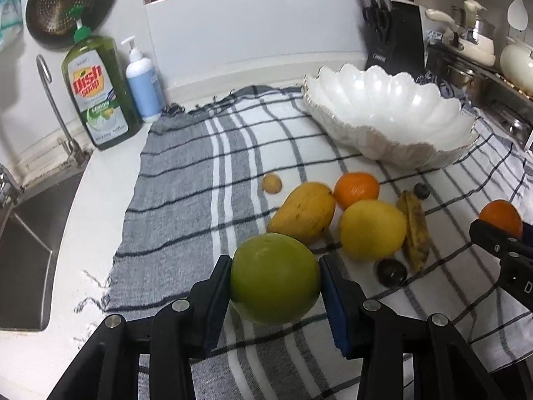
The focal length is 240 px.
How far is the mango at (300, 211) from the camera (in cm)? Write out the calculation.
Real span ≈ 4.6 cm
Edges: (285, 200), (326, 230)
Span in pixels = √((326 - 285)² + (230 - 200)²) = 51 px
Depth = focal length × real span / span in pixels = 240 × 4.6 / 51 = 21.6 cm
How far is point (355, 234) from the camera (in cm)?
18.2
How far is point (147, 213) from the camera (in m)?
0.255
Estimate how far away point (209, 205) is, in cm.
26.3
